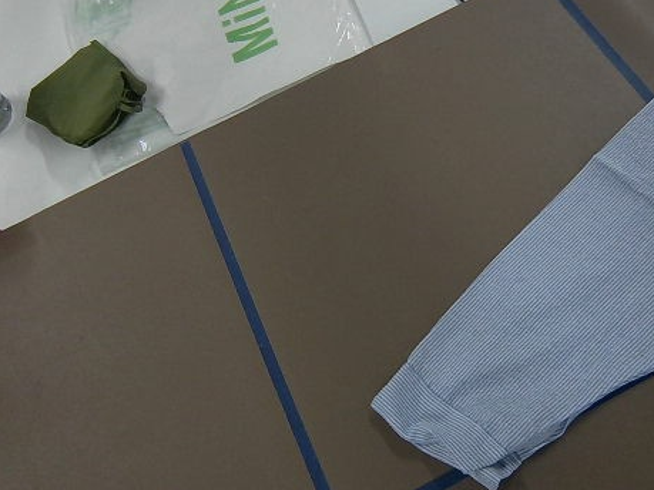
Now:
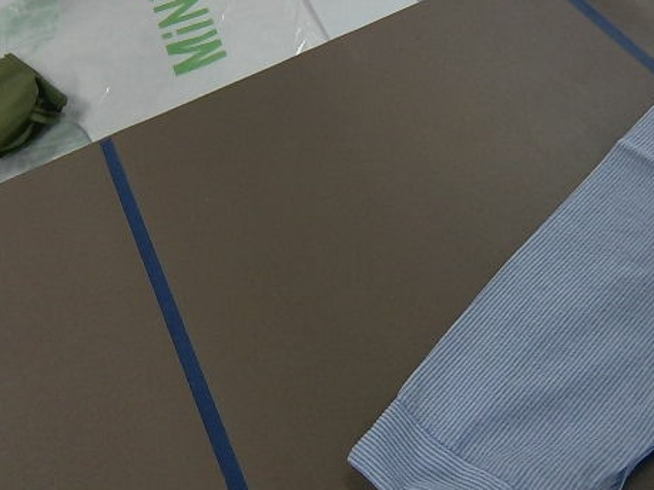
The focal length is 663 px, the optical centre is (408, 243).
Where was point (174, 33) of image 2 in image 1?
[232, 20]
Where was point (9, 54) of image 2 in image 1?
[94, 41]
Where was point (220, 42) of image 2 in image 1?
[271, 30]
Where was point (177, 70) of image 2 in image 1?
[236, 58]
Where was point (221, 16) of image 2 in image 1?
[272, 4]
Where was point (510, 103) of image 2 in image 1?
[510, 116]
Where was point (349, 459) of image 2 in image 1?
[372, 405]
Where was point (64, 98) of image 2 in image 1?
[144, 86]
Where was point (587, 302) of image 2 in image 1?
[554, 292]
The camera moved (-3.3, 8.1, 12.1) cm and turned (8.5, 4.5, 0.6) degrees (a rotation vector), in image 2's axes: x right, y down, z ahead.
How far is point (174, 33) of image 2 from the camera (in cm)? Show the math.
In image 1: (232, 20)
Lens distortion: small
With the camera's turn undone = (232, 20) rotated by (-8.5, -4.5, -0.6) degrees = (181, 123)
Parallax in y = 123 − 33 = 90 px
Pixels from centre = 123 − 243 = -120 px
Depth = (focal length × move down − pixels from centre × move ahead) / parallax = (663 × 8.1 − (-120) × 12.1) / 90 = (5370.3 − (-1452)) / 90 = 6822.3 / 90 = 75.8 cm
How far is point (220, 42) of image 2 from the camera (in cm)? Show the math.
In image 1: (271, 30)
Lens distortion: small
With the camera's turn undone = (271, 30) rotated by (-8.5, -4.5, -0.6) degrees = (220, 133)
Parallax in y = 133 − 42 = 91 px
Pixels from centre = 133 − 243 = -110 px
Depth = (focal length × move down − pixels from centre × move ahead) / parallax = (663 × 8.1 − (-110) × 12.1) / 91 = (5370.3 − (-1331)) / 91 = 6701.3 / 91 = 73.6 cm
